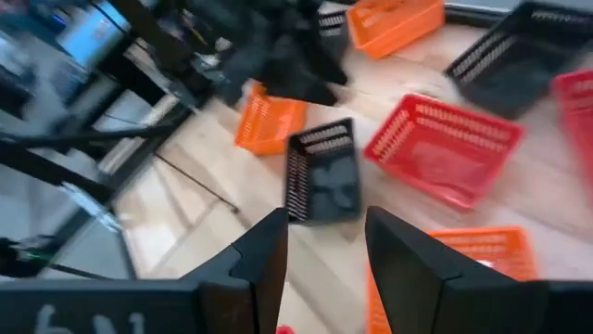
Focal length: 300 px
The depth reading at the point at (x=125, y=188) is 77.1 cm.
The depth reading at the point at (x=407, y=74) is 51.5 cm.
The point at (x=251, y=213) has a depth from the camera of 52.9 cm.
